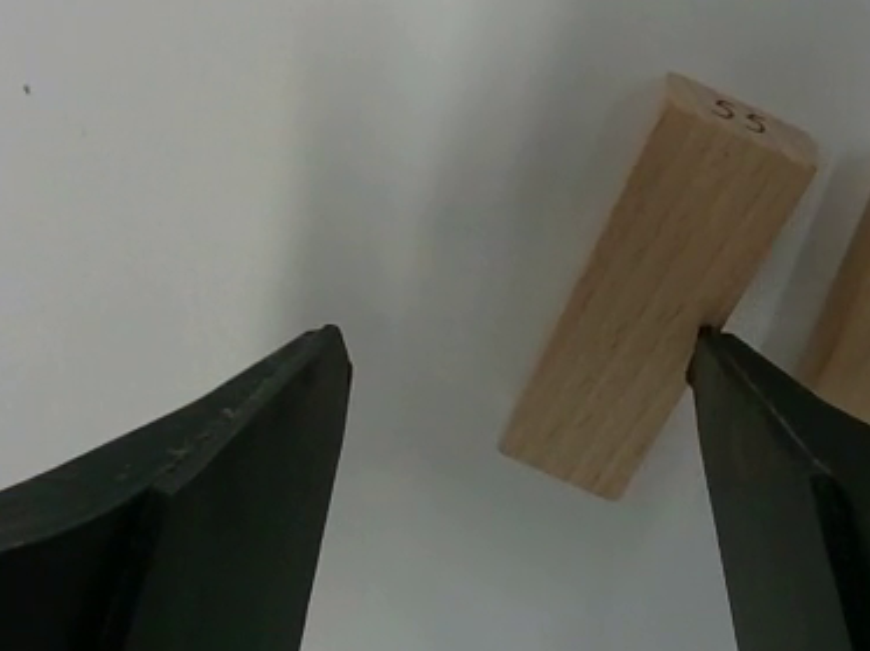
Along the gripper's forward direction, how far do the fingertips have left to the light-tan wood block seen at <717, 183>, in millimetres?

11

I need to line up with the light-tan wood block seen at <717, 183>. How far sideways, in millimetres?

right: 30

